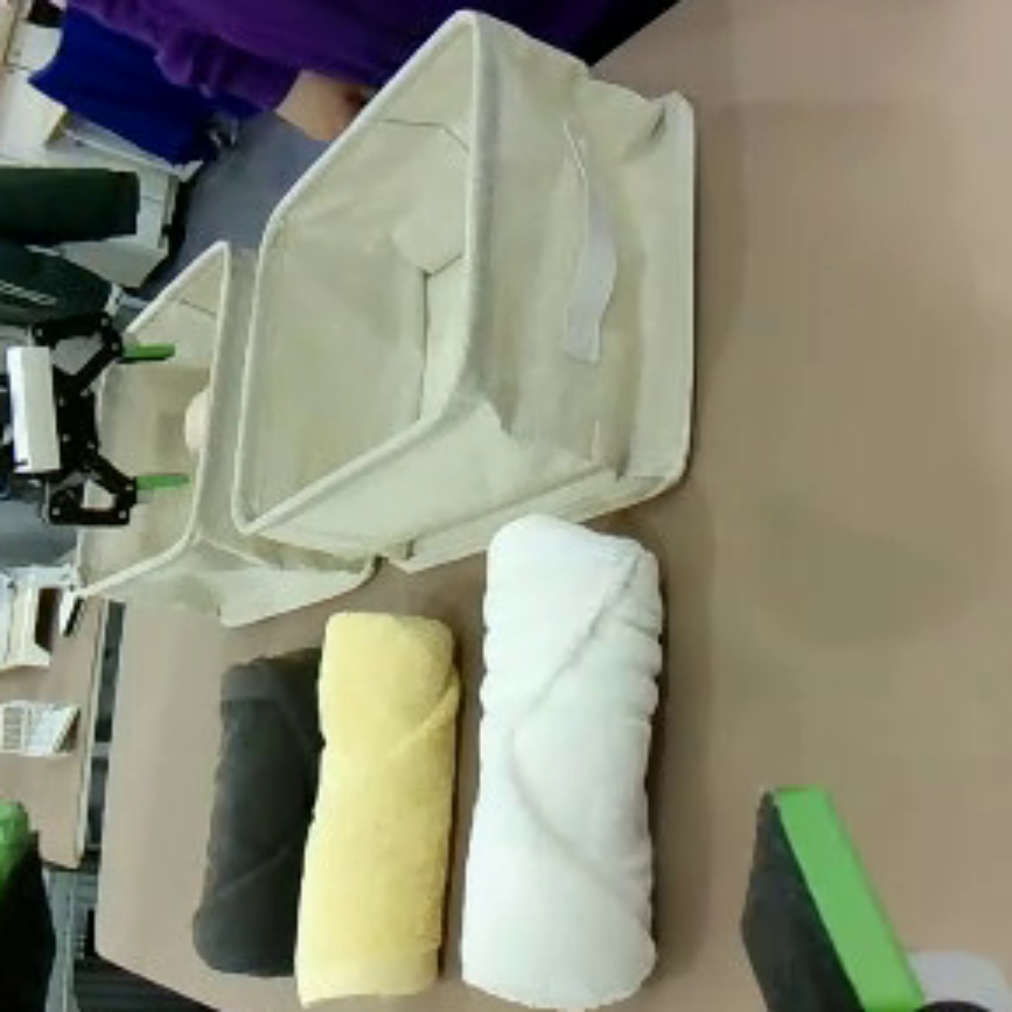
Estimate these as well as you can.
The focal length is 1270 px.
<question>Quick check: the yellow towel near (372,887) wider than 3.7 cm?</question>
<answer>yes</answer>
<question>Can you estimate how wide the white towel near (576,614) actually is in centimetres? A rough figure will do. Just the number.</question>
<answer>7</answer>
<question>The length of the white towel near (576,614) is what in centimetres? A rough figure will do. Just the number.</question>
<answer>21</answer>
